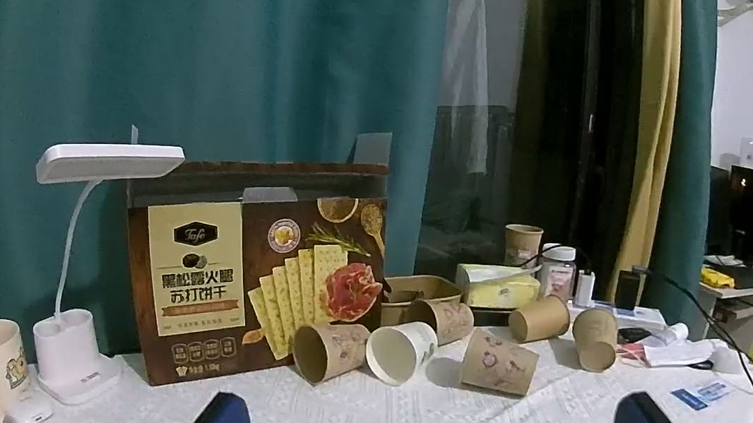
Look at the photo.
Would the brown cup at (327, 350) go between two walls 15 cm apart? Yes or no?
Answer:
yes
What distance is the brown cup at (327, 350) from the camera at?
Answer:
49.0 cm
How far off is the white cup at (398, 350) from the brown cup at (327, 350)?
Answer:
9.0 cm
